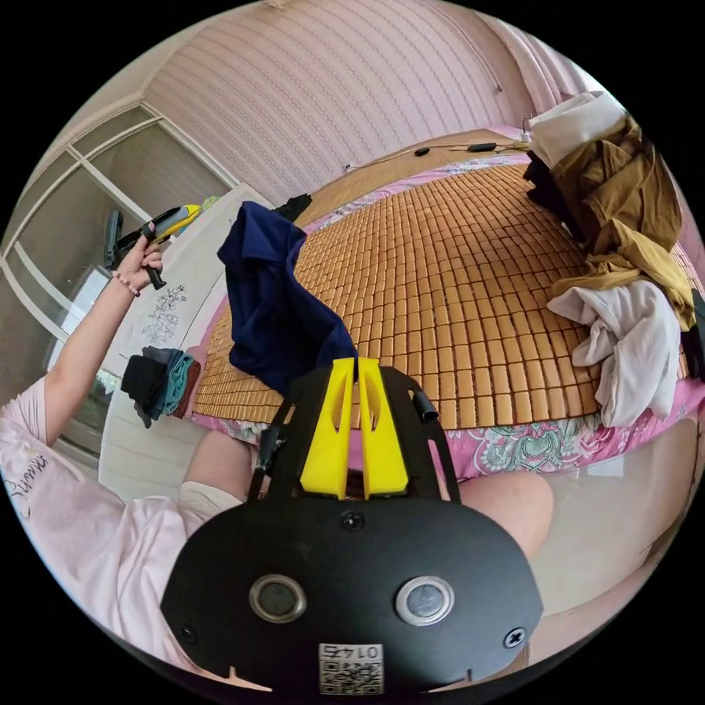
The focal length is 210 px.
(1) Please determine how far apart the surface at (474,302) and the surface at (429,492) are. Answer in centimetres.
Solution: 33.3
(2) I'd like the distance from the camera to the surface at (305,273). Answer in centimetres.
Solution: 67.3
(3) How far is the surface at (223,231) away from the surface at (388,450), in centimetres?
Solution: 187.6
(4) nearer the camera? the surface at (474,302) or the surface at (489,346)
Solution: surface at (489,346)
